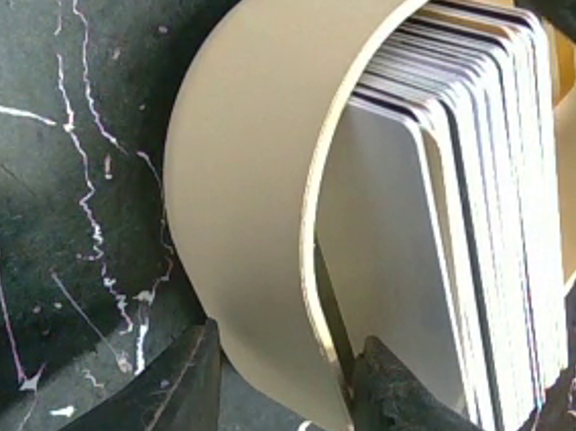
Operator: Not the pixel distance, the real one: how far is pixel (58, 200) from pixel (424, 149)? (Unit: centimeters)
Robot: 6.4 centimeters.
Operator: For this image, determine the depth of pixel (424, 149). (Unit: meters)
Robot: 0.118 meters.
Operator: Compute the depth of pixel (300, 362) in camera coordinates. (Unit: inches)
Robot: 5.4 inches.
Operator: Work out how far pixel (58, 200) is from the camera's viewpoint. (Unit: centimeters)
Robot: 14.0 centimeters.
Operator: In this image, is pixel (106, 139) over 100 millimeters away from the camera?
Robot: Yes.
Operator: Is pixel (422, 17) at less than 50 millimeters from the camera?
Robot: No.
